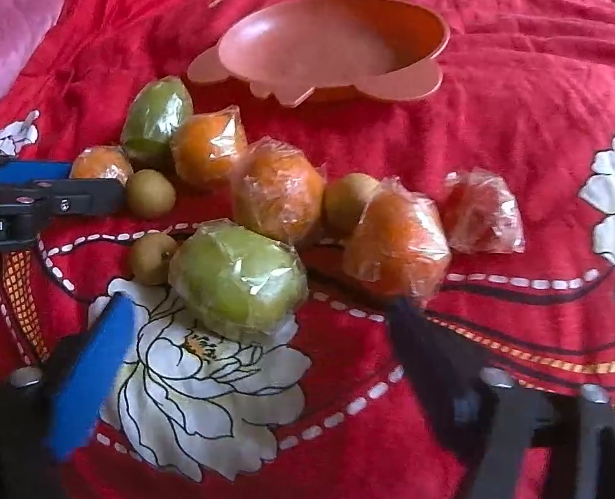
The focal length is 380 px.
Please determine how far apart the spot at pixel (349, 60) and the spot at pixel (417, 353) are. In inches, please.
It's about 8.1in.
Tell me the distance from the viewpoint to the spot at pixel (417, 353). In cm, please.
It's roughly 9.1cm from the lens.
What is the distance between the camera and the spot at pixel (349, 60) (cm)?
Close to 23.1cm.
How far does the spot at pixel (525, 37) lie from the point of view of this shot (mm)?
It's about 217mm away.
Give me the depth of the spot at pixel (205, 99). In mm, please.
224mm, roughly.
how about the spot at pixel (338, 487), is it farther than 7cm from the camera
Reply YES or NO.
YES
